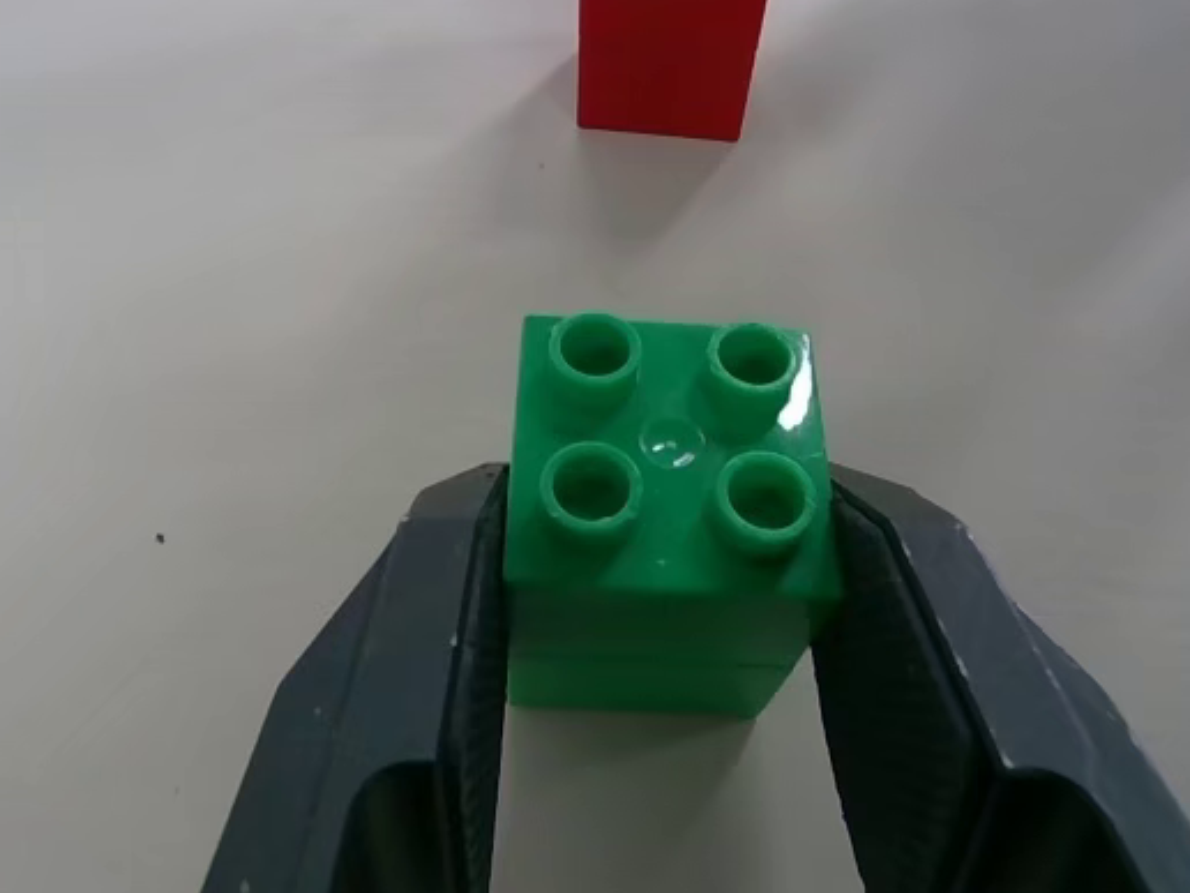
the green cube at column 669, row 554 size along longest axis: 4.3 cm
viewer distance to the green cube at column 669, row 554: 8.2 cm
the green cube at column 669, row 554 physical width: 3.0 cm
